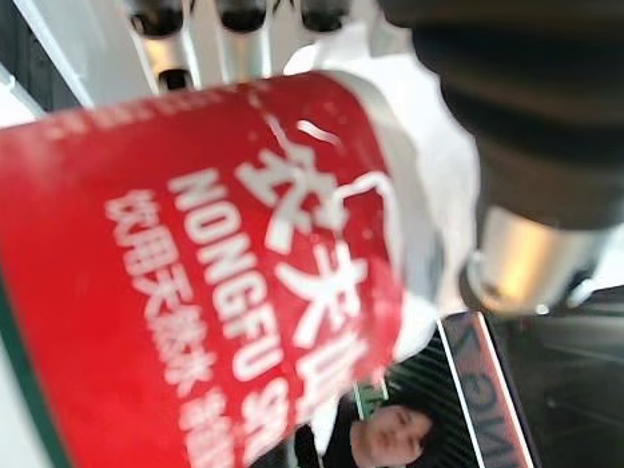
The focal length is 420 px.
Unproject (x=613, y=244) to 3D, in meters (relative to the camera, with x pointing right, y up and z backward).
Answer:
(0.054, -0.002, -0.077)

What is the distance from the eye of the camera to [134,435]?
0.203ft

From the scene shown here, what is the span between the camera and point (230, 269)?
7.1 centimetres

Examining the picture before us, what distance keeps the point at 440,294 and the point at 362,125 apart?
0.146ft

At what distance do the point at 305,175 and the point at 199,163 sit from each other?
0.066 ft

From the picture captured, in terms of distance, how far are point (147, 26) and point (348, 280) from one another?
89mm

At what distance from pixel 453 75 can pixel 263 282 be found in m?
0.05

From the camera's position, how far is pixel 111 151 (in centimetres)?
7.0

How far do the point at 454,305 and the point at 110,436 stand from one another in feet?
0.27

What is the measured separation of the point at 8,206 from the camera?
62 millimetres

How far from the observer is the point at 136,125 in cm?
7.5

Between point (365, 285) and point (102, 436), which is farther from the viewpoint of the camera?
point (365, 285)

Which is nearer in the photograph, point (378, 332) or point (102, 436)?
point (102, 436)

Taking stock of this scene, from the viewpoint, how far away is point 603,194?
6.4 centimetres

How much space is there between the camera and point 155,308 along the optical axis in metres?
0.07

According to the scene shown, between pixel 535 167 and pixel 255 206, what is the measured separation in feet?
0.15

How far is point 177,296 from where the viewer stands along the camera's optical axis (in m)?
0.07

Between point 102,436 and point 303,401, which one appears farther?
point 303,401

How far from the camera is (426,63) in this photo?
6.8cm

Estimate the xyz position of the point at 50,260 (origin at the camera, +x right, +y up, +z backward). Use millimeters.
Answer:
(-39, -4, -61)

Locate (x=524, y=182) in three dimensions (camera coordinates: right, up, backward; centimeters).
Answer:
(3.5, 0.9, -7.0)
